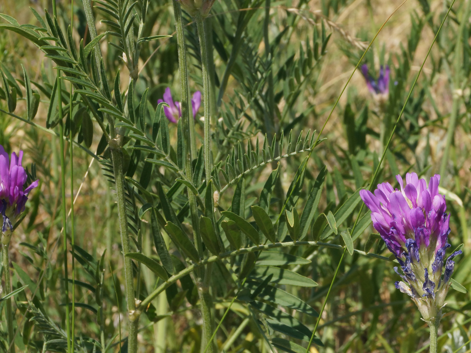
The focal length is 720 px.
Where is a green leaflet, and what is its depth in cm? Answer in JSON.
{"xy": [282, 297], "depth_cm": 26.0}
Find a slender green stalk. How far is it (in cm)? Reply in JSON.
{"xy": [207, 167], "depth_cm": 24.0}
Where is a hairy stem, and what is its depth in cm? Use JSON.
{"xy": [244, 250], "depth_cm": 24.3}
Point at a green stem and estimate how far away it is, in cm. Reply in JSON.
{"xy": [71, 198], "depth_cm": 23.7}
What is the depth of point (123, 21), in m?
0.23
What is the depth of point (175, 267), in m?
0.26
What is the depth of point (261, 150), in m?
0.24
